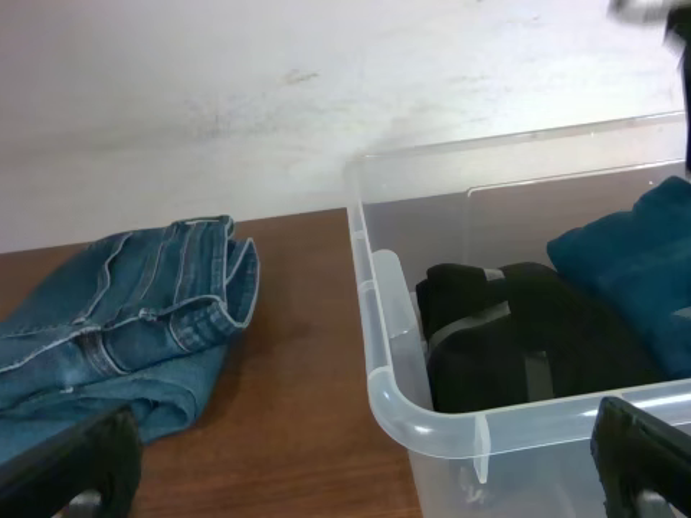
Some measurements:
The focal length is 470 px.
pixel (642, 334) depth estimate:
0.272 m
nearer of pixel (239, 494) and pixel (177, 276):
pixel (239, 494)
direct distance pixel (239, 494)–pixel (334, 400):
0.086 m
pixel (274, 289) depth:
0.474 m
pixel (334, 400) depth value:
0.330 m
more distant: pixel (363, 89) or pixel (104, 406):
pixel (363, 89)
